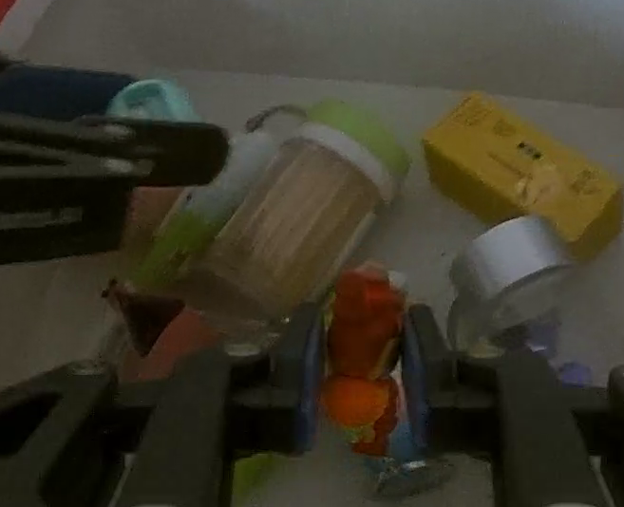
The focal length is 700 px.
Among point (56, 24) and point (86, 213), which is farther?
point (56, 24)

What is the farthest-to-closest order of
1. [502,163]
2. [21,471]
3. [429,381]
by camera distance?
1. [502,163]
2. [429,381]
3. [21,471]

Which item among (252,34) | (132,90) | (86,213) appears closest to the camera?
(86,213)

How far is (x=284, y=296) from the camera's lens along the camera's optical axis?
0.238 meters

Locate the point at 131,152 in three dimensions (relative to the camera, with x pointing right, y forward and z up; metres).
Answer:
(-0.042, 0.158, 0.022)

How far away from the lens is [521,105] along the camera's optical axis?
0.289 m

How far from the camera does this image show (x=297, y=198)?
0.248 metres

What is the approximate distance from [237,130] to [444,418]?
0.792ft

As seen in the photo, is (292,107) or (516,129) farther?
(292,107)

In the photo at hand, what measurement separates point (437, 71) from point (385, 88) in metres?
0.027

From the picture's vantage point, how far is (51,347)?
0.935 feet

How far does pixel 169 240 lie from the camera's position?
0.868ft

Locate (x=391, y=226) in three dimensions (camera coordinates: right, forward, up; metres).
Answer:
(0.031, 0.276, 0.010)

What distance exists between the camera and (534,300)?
0.666 ft

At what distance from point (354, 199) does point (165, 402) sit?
0.173 m

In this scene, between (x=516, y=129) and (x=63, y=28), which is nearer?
(x=516, y=129)

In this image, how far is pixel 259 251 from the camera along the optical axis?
24.3 cm

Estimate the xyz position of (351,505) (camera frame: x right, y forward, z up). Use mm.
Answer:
(12, 229, -86)

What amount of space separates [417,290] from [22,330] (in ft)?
0.539

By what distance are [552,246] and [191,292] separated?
4.79 inches

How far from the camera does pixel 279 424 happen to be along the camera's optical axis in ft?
0.316

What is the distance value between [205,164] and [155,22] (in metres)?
0.150

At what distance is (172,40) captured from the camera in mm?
326
